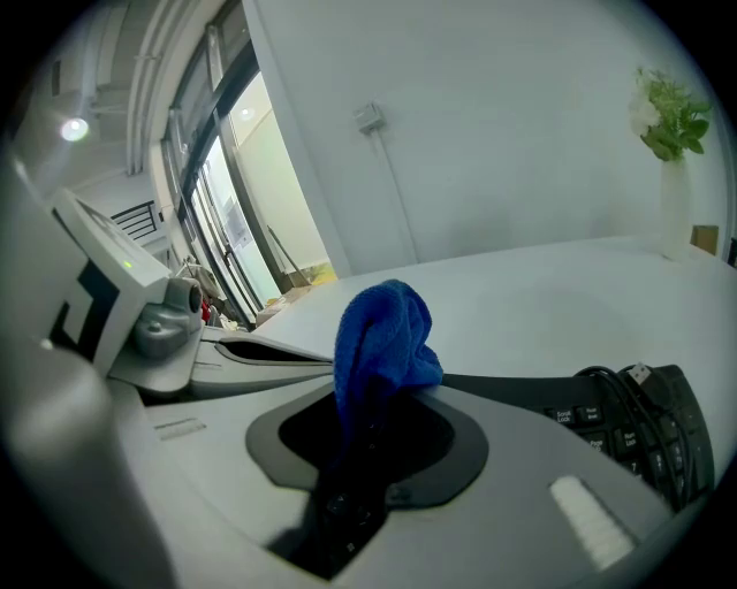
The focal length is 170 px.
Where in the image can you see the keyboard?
(645, 427)

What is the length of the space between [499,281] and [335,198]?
61.5cm

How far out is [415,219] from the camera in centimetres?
55.1

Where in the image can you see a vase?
[675,207]

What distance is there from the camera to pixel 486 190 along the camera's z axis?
1.367ft

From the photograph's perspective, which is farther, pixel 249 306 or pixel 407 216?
pixel 249 306

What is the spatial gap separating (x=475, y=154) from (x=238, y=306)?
10.521ft

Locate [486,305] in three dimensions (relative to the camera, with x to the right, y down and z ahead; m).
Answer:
(0.156, 0.021, 0.212)

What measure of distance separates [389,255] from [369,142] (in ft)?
1.349

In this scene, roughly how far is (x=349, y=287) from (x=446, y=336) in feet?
1.125

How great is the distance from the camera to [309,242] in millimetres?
1211

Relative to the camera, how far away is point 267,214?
4.121 feet

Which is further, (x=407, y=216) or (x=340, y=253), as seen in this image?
(x=340, y=253)

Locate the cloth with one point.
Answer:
(380, 335)

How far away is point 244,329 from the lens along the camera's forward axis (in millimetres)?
2568

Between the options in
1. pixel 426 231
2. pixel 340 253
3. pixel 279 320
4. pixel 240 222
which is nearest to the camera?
pixel 279 320

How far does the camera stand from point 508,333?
15.6 centimetres

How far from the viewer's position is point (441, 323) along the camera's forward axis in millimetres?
217

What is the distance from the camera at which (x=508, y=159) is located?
0.346 m

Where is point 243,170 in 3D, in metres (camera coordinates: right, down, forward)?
(-1.119, -1.048, 1.142)
